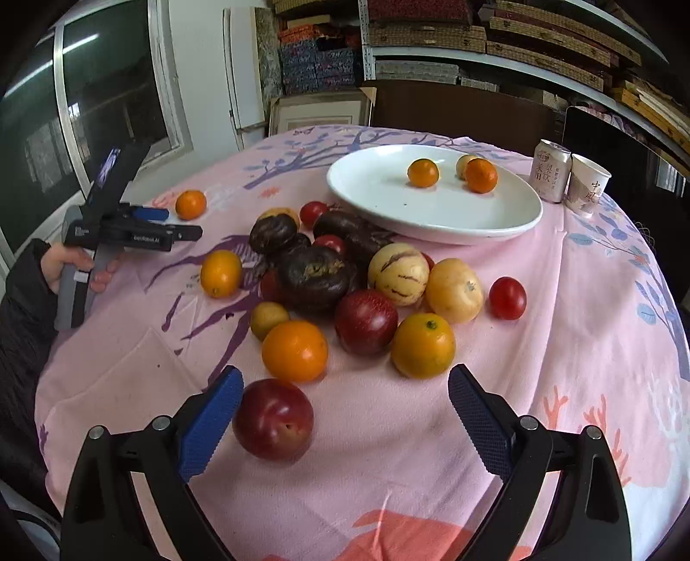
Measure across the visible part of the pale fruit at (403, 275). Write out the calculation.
Real size ~ 3.7 cm
Opposite edges: (375, 254), (424, 290)
Size in the image = sqrt((424 - 375)**2 + (290 - 254)**2) = 61 px
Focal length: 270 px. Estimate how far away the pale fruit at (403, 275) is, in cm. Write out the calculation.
Distance = focal length * real size / size in the image = 270 * 3.7 / 61 = 16.4 cm
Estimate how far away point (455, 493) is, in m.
0.095
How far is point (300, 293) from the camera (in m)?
0.157
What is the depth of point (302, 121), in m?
1.206
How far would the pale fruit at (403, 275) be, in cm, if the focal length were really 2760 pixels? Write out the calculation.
Distance = focal length * real size / size in the image = 2760 * 3.7 / 61 = 167.4 cm
